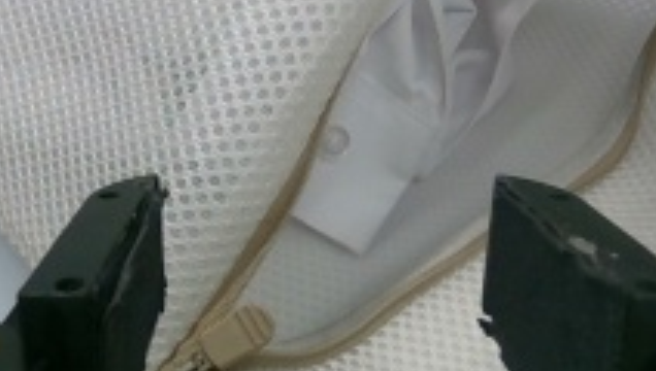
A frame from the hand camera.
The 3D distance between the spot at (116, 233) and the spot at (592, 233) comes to 6.0 cm.
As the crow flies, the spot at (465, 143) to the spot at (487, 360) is 8.4 cm.
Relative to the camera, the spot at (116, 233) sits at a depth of 8.4 cm.
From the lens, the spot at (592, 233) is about 8.7 cm away.
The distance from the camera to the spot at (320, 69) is 16.9 cm.
